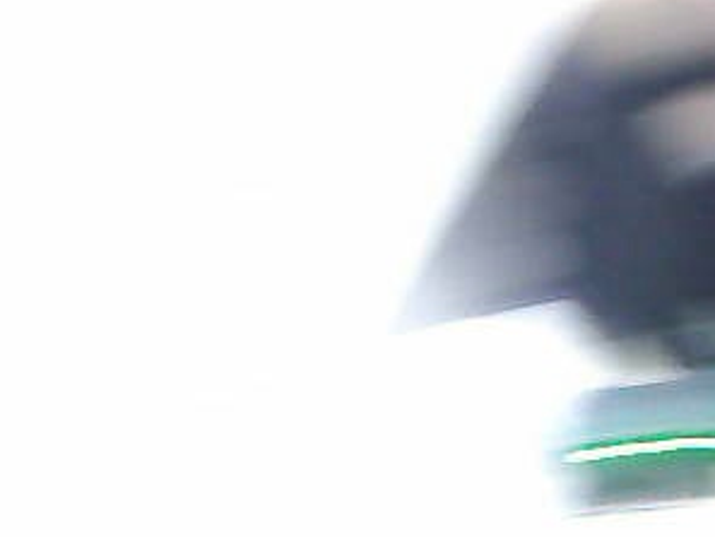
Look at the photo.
In this image, the depth of the point at (x=148, y=198) is roughly 408 millimetres.
The Euclidean distance from the point at (x=191, y=270) to the point at (x=51, y=90) measures 88 millimetres.
From the lens, the point at (x=191, y=270) is about 419 millimetres away.
